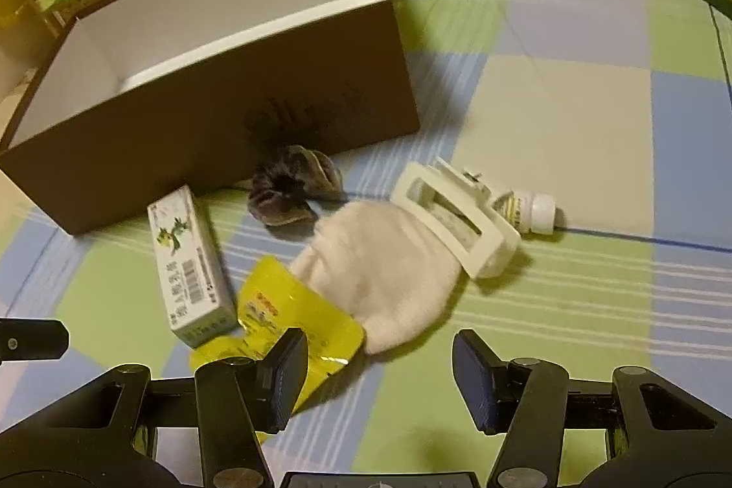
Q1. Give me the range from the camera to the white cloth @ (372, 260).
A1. 0.257 meters.

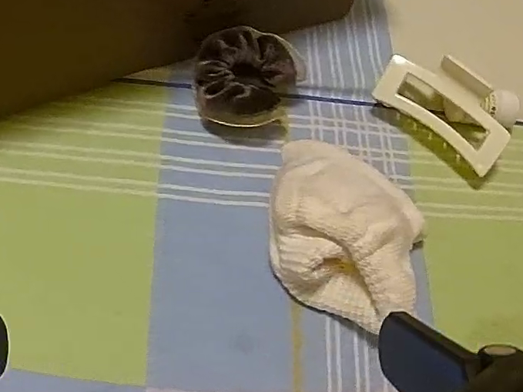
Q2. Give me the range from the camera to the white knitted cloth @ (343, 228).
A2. 0.248 meters.

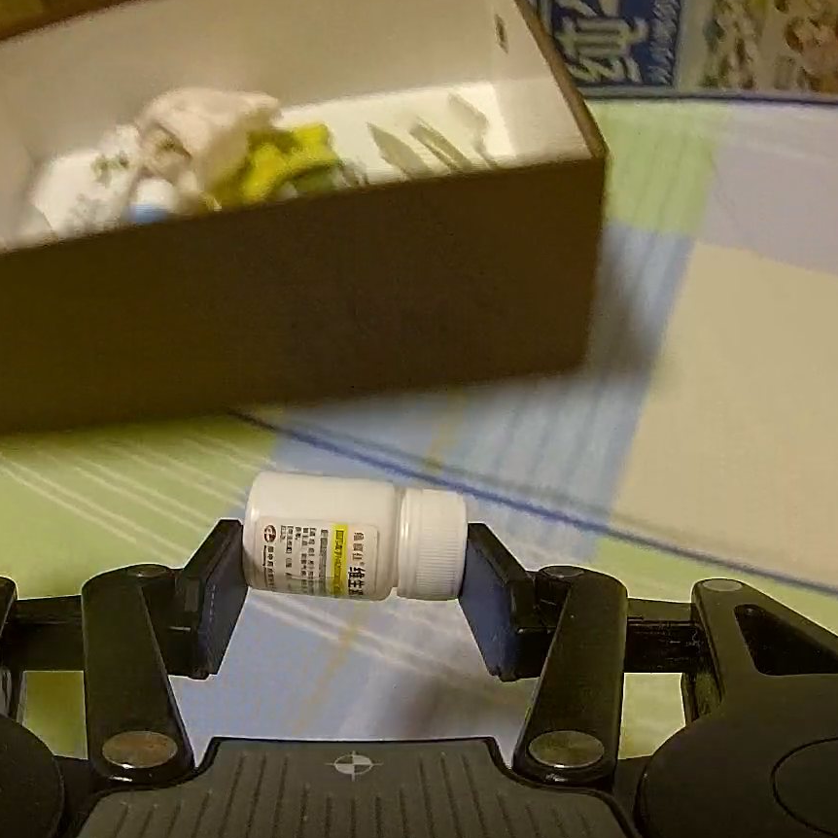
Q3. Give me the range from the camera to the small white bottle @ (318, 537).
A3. 0.132 meters.

